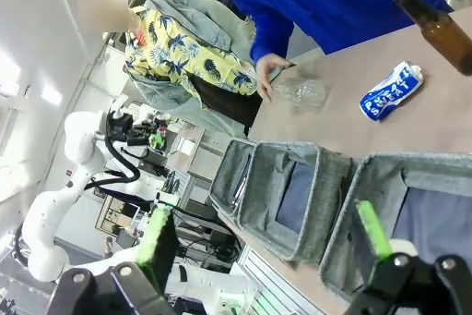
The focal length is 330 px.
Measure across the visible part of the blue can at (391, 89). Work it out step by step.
Actual size: about 5.2 cm
Opposite edges: (382, 80), (401, 101)
Size in pixels = sqrt((401 - 382)^2 + (101 - 80)^2) = 28 px
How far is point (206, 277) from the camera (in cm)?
101.1
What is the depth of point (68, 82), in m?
4.527
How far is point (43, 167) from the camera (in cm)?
448.8
